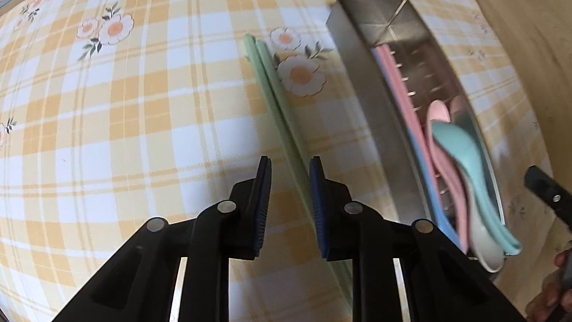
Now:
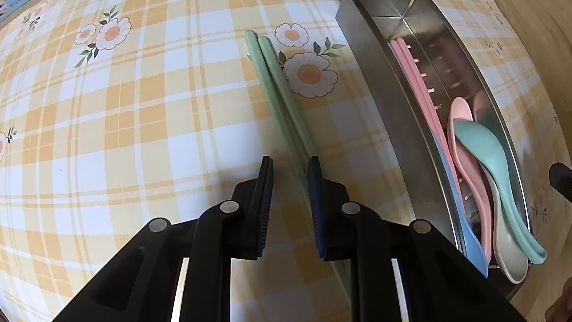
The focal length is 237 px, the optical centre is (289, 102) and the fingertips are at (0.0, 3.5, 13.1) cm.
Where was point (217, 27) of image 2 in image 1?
[217, 28]
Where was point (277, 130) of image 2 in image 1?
[272, 124]
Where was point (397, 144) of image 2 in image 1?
[379, 141]
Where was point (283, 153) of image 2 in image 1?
[276, 146]
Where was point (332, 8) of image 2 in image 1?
[323, 14]
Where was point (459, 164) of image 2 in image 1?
[436, 161]
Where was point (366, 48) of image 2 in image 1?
[353, 53]
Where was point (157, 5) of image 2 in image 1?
[159, 4]
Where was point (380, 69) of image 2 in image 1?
[365, 73]
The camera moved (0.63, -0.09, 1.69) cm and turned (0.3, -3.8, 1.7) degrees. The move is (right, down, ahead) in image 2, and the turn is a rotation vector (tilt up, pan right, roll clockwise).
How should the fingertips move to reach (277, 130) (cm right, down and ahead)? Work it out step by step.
Match in image 1: (272, 124)
Lens distortion: small
Corrected for the turn = (272, 124) rotated by (-0.3, 3.8, -1.7) degrees = (288, 125)
Parallax in x = 288 - 277 = 11 px
Pixels from centre = 288 - 289 = -1 px
Depth = (focal length × move right - pixels from centre × move ahead) / parallax = (237 × 0.63 - (-1) × 1.69) / 11 = (149.31 - (-1.69)) / 11 = 151 / 11 = 13.7 cm
Right of the camera = (x - centre x) × depth / focal length = (277 - 289) × 13.7 / 237 = -0.7 cm
Down from the camera = (y - centre y) × depth / focal length = (130 - 102) × 13.7 / 237 = 1.6 cm
From the fingertips = (right, down, depth) - fingertips = (-0.7, 1.6, 13.7) - (0.0, 3.5, 13.1) = (-0.7, -1.9, 0.6) cm
Would closing now pinch that exact spot? maybe
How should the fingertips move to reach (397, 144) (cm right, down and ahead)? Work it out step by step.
Match in image 1: (379, 141)
Lens distortion: small
Corrected for the turn = (379, 141) rotated by (-0.3, 3.8, -1.7) degrees = (399, 140)
Parallax in y = 140 - 144 = -4 px, too small to triangulate
Depth ≈ 14.2 cm
Right of the camera ≈ 7.1 cm
Down from the camera ≈ 2.8 cm
From the fingertips = (right, down, depth) - fingertips = (7.1, 2.8, 14.2) - (0.0, 3.5, 13.1) = (7.1, -0.7, 1.1) cm
Would closing now pinch that exact spot? no
